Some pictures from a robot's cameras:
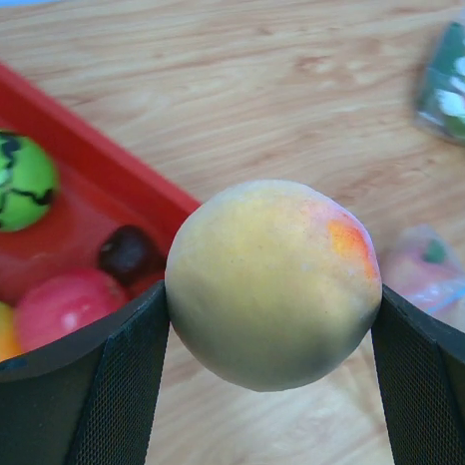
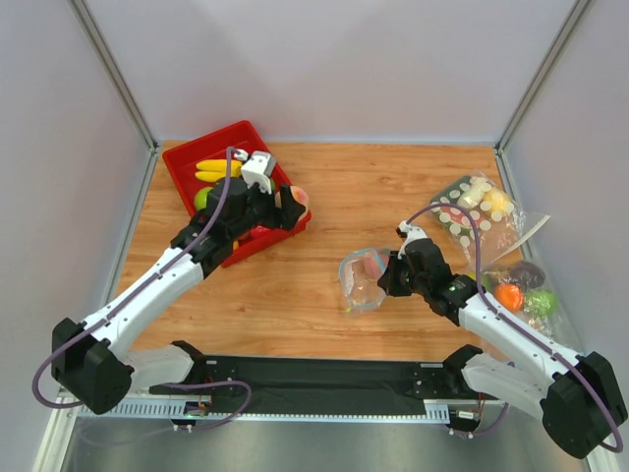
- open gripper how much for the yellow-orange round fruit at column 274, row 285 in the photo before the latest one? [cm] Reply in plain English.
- The real width of the yellow-orange round fruit at column 274, row 285 in the photo before the latest one is roughly 6.8 cm.
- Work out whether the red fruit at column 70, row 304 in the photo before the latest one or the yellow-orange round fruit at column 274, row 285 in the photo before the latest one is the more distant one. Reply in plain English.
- Looking at the red fruit at column 70, row 304 in the photo before the latest one and the yellow-orange round fruit at column 274, row 285 in the photo before the latest one, the one further back is the red fruit.
